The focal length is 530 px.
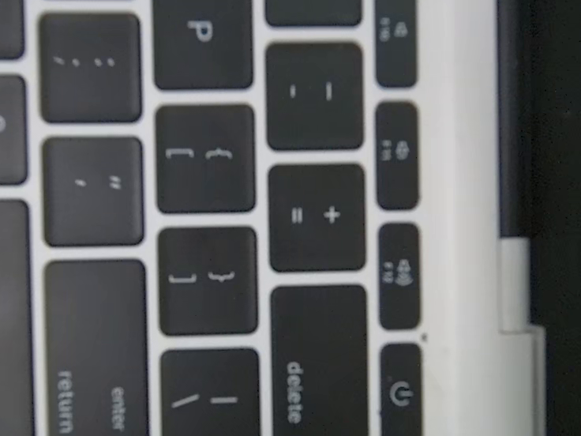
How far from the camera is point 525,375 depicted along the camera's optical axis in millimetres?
92

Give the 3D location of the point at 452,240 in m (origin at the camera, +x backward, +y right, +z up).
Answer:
(-0.093, 0.028, -0.004)

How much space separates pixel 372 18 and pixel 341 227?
0.033m

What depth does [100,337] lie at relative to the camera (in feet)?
0.282

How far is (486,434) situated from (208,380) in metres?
0.049

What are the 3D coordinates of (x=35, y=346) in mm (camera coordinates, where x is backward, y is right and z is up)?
(-85, -43, -20)

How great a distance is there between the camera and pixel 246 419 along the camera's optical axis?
0.087 meters

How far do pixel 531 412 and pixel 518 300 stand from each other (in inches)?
0.73

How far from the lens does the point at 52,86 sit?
8.8cm

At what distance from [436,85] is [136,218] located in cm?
5.5

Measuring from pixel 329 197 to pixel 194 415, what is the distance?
41 mm

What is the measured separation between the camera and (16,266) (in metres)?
0.086

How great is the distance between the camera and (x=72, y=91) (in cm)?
8.8

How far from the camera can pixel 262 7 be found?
92 mm

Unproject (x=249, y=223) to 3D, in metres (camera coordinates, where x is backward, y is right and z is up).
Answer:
(-0.090, -0.007, -0.001)

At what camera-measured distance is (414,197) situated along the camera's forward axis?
92 mm

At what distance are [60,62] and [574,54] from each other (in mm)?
84

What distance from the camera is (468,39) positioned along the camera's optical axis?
0.312 ft
